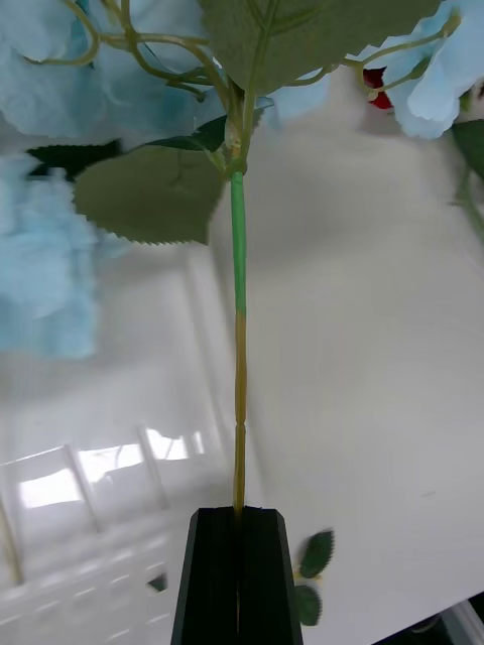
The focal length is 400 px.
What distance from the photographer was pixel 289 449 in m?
0.319

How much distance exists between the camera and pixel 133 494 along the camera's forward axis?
0.284 m

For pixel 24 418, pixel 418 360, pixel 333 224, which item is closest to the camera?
pixel 24 418

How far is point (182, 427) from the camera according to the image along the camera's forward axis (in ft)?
0.943

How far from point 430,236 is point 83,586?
1.222ft

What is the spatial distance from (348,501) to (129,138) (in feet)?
1.091

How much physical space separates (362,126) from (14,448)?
12.57 inches

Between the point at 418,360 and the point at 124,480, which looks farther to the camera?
the point at 418,360

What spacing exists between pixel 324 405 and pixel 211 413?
9.3 centimetres

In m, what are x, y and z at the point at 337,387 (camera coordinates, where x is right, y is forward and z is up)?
(0.078, 0.318, -0.052)

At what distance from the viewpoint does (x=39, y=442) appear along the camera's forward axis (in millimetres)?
256

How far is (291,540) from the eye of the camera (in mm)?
340

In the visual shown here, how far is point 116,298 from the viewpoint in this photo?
255mm

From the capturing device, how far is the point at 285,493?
1.075 feet

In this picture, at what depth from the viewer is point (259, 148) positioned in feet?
0.853

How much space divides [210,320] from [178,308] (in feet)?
0.077

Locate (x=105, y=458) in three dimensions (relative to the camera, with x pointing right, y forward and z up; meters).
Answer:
(-0.093, 0.272, -0.094)

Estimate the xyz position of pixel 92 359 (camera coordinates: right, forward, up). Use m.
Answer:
(-0.096, 0.258, -0.024)

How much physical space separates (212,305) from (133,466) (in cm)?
12.7

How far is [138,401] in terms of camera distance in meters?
0.274

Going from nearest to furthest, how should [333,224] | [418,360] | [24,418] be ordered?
[24,418], [333,224], [418,360]

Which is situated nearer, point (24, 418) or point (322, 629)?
point (24, 418)

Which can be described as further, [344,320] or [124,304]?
[344,320]
